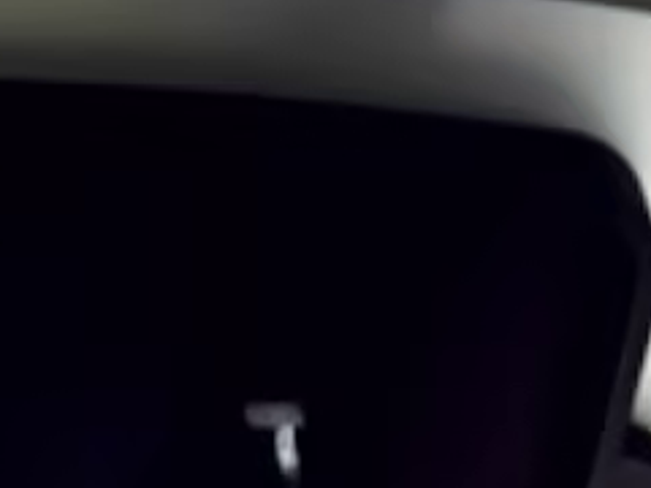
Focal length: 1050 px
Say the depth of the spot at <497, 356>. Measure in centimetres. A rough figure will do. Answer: Around 17 centimetres.
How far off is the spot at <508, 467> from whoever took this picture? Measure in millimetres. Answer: About 180 millimetres from the camera.
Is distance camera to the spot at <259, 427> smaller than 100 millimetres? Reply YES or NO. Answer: NO
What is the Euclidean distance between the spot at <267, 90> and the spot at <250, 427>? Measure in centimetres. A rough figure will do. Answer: That's roughly 6 centimetres.
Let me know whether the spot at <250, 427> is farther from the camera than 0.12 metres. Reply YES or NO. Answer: YES
